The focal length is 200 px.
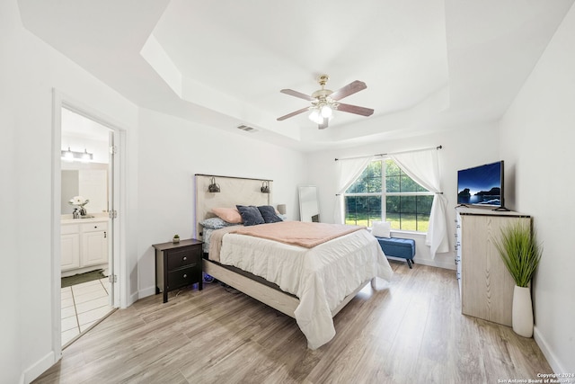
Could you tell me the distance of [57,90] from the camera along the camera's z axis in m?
1.63

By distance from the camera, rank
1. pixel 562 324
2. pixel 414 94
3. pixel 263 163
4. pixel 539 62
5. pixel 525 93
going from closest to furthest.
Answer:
pixel 562 324, pixel 539 62, pixel 525 93, pixel 414 94, pixel 263 163

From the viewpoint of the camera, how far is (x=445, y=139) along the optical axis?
366cm

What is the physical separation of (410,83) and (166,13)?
2.78 meters

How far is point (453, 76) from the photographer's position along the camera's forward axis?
204 centimetres

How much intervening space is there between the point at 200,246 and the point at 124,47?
2.23 meters

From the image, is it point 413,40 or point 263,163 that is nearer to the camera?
point 413,40

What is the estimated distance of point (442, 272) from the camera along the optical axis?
342 cm

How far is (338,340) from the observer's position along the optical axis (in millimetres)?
1828

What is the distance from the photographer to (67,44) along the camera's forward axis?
156 centimetres

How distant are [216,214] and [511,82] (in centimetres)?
392

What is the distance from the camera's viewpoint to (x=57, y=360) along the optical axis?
5.22ft

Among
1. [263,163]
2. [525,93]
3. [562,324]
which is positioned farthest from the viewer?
[263,163]

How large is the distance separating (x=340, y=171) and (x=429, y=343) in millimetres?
3655

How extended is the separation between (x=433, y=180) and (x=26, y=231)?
507 cm

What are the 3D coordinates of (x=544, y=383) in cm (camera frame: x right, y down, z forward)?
(172, 129, 137)

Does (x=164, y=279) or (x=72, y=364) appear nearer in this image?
(x=72, y=364)

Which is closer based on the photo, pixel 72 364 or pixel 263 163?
pixel 72 364

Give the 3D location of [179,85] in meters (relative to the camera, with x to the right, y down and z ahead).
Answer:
(-1.29, -1.26, 2.44)

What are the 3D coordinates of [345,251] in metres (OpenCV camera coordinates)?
(0.63, 0.65, 2.22)

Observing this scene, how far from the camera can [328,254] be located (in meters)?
2.01

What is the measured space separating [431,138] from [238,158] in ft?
11.9

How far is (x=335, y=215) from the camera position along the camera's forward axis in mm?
4965
